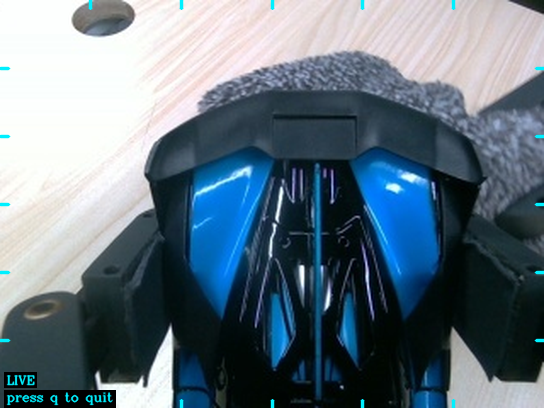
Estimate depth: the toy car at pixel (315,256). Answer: 7.4 centimeters.
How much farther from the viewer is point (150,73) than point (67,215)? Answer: 5.9 centimeters.
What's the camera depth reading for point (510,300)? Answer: 6.1 centimeters.
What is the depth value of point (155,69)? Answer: 27.5 centimeters.
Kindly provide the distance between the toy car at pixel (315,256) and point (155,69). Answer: 24.9 centimeters.
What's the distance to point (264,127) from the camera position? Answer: 7.4 centimeters.
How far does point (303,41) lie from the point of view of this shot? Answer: 30.0 centimeters.
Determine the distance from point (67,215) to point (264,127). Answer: 18.4 centimeters.
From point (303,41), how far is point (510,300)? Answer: 28.2 centimeters.
